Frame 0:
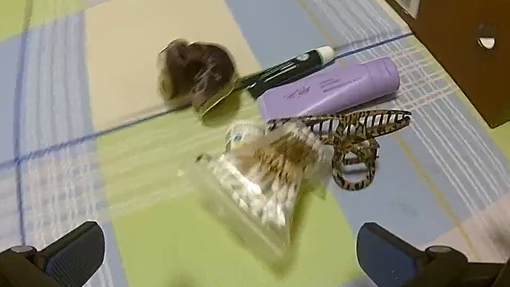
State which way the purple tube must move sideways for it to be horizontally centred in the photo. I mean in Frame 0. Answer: Left.
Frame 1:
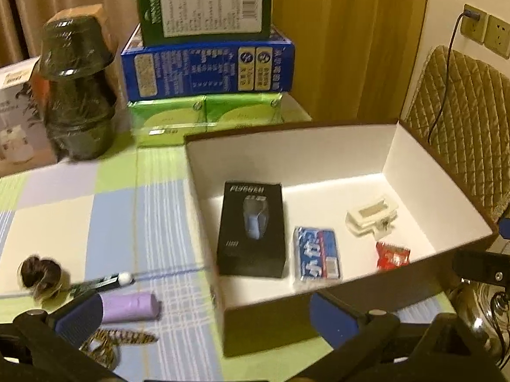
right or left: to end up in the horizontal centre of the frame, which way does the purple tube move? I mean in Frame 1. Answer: Right.
